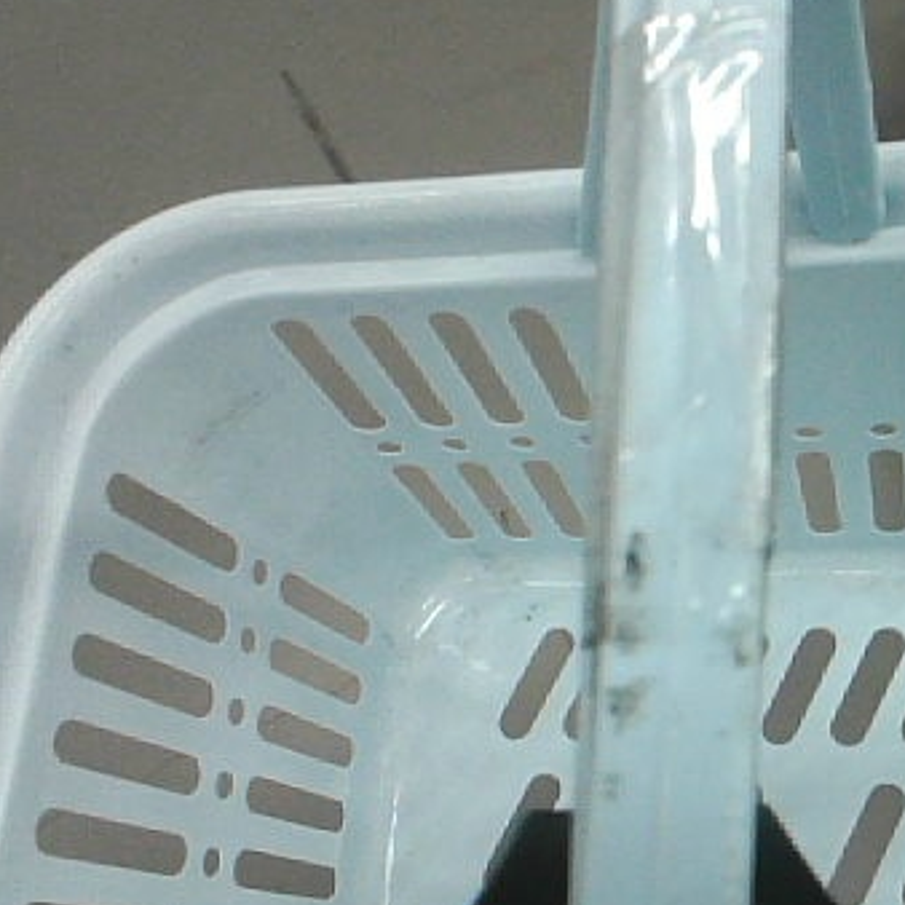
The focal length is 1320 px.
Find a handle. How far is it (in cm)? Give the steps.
Location: (684, 384)
Endpoints: (586, 620), (762, 626)
Size in the image = sqrt((762 - 586)**2 + (626 - 620)**2) = 176 px
Actual size ~ 1.3 cm
Depth = focal length * actual size / size in the image = 1320 * 1.3 / 176 = 9.8 cm
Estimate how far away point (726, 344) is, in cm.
9.8
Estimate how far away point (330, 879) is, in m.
0.331
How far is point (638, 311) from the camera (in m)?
0.099
